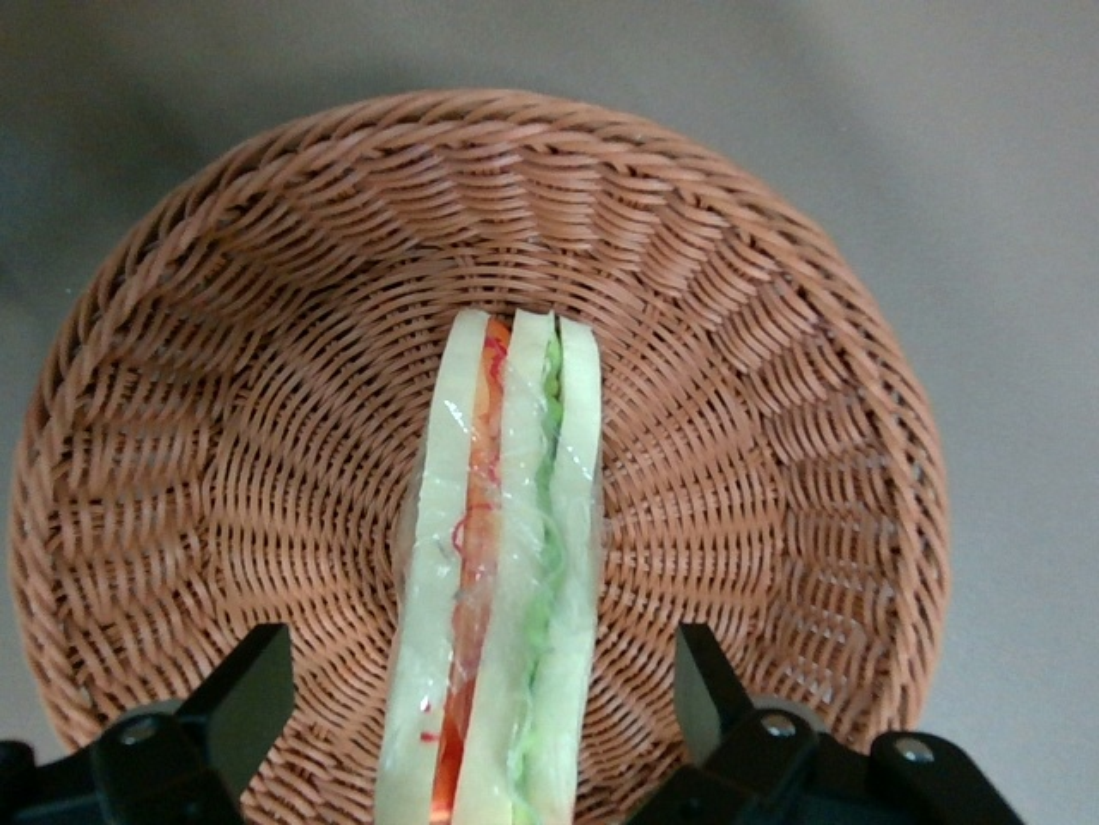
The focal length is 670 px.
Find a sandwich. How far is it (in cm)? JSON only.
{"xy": [490, 666], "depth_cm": 14.7}
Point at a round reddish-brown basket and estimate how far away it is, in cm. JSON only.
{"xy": [227, 413], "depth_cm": 24.3}
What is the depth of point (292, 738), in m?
0.25
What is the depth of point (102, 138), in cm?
24.1
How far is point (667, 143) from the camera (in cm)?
19.1
